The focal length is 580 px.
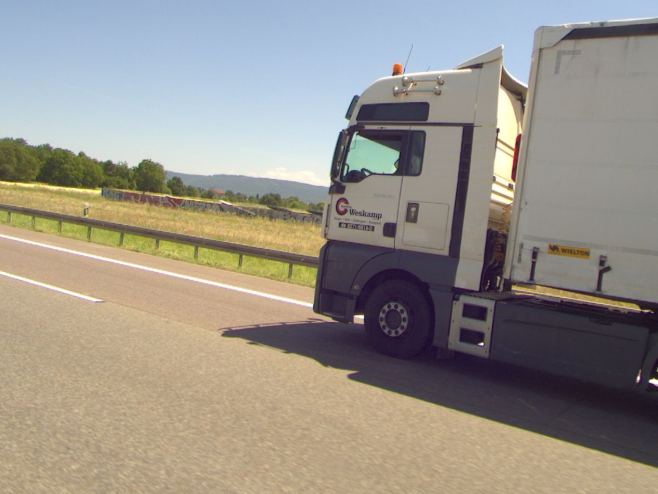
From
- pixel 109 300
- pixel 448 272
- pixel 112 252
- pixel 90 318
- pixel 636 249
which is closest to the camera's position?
pixel 636 249

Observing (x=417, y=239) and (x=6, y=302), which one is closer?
(x=417, y=239)

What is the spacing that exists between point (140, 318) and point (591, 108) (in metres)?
6.22

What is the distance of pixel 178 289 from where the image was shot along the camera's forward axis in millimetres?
11654

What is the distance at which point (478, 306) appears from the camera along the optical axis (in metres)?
6.74

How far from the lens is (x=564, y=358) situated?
20.1ft

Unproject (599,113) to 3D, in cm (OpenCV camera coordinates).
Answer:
(294, -139, 597)

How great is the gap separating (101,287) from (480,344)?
6.93 m

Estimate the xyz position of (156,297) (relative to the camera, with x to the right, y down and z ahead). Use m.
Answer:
(-2.92, 0.82, 10.19)

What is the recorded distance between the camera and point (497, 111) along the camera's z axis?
6.77 m

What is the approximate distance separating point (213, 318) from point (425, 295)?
3.23 meters

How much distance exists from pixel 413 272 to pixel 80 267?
8.79m

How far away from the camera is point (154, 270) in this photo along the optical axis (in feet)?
48.0

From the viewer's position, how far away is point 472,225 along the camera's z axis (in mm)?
6832

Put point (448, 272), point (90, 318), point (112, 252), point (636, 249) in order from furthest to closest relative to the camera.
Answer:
point (112, 252) > point (90, 318) > point (448, 272) > point (636, 249)

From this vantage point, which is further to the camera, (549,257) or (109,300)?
(109,300)

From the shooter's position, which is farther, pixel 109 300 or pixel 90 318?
pixel 109 300

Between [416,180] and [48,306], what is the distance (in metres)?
5.18

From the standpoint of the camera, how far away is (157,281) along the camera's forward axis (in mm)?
12420

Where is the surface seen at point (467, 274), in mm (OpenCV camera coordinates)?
(1665, 321, 6780)

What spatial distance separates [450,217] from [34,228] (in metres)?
23.3

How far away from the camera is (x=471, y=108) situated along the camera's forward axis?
698 cm

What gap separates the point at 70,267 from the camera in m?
13.1
